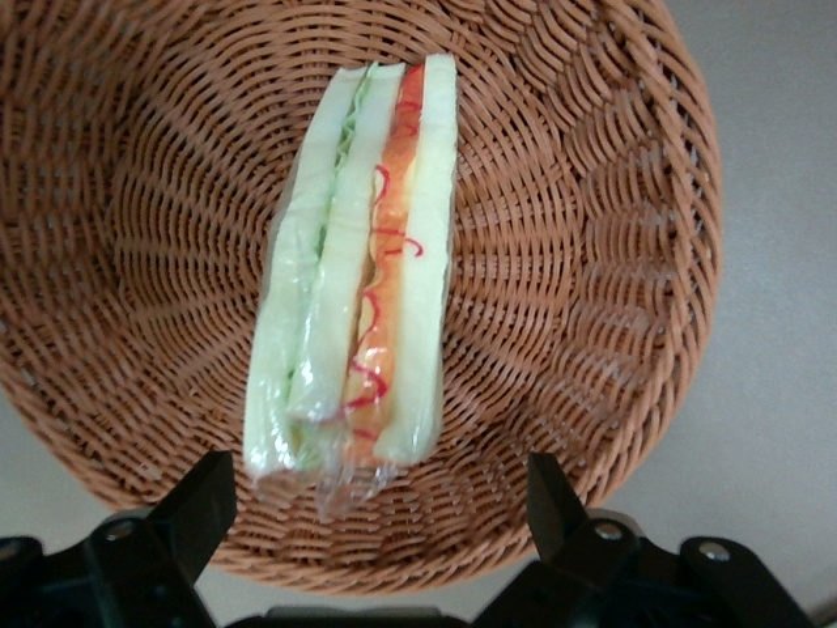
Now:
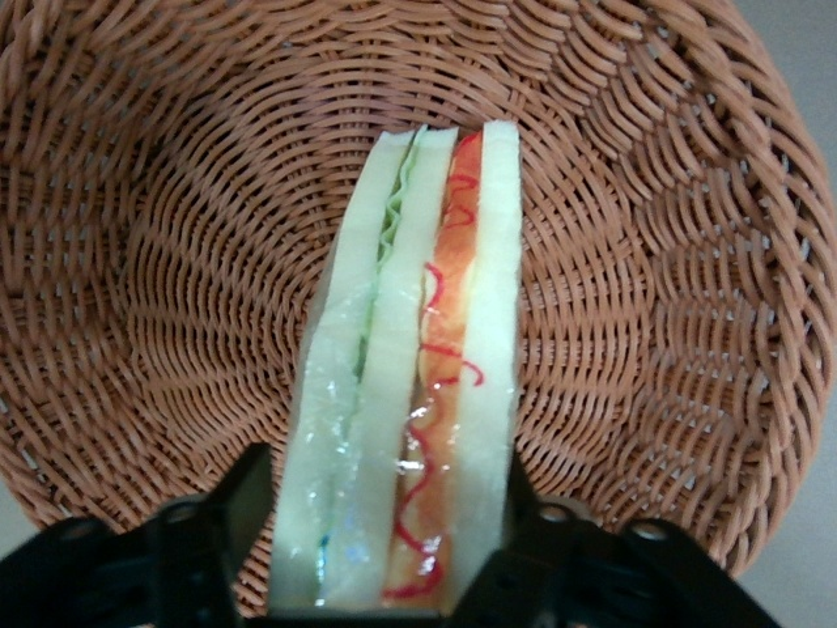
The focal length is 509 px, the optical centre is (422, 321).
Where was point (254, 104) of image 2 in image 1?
[225, 48]
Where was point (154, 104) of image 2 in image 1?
[134, 48]
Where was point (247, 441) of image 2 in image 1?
[228, 364]
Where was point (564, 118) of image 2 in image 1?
[499, 56]
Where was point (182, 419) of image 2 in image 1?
[167, 345]
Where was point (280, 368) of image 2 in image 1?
[255, 292]
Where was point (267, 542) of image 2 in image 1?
hidden
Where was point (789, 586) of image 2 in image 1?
[711, 479]
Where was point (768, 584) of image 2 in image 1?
[694, 478]
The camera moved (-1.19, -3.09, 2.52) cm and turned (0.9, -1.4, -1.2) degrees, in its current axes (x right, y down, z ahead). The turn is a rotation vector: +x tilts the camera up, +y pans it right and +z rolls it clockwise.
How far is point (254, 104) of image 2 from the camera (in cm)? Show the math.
Match in image 1: (225, 48)
Lens distortion: small
With the camera's turn undone = (225, 48) rotated by (-0.9, 1.4, 1.2) degrees = (246, 57)
Parallax in y = 57 - 104 = -47 px
Pixels from centre = 57 - 321 = -264 px
Depth = (focal length * move down - pixels from centre * move ahead) / parallax = (509 * (-3.09) - (-264) * 2.52) / (-47) = (-1572.81 - (-665.28)) / (-47) = -907.53 / (-47) = 19.3 cm
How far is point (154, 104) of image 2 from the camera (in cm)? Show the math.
Match in image 1: (134, 48)
Lens distortion: small
With the camera's turn undone = (134, 48) rotated by (-0.9, 1.4, 1.2) degrees = (158, 56)
Parallax in y = 56 - 104 = -48 px
Pixels from centre = 56 - 321 = -265 px
Depth = (focal length * move down - pixels from centre * move ahead) / parallax = (509 * (-3.09) - (-265) * 2.52) / (-48) = (-1572.81 - (-667.8)) / (-48) = -905.01 / (-48) = 18.9 cm
